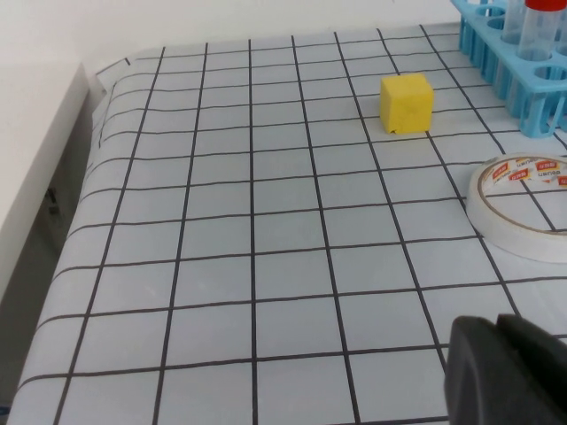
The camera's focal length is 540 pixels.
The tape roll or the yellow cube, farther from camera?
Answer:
The yellow cube
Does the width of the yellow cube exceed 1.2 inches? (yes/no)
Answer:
Yes
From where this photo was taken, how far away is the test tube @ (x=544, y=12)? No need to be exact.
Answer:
16 inches
